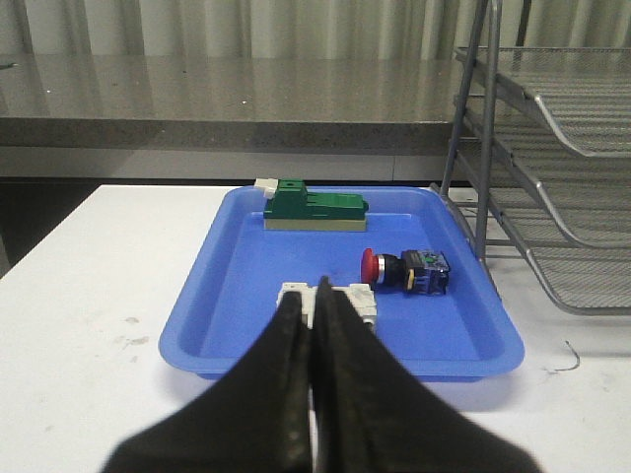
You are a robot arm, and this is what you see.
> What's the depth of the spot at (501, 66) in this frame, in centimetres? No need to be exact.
~63 cm
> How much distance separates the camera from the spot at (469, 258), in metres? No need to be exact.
~0.45 m
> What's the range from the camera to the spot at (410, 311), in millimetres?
~421 mm
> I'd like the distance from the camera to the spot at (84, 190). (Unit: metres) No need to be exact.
~0.70 m
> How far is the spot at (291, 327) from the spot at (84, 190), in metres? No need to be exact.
~0.69 m
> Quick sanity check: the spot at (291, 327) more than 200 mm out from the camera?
no
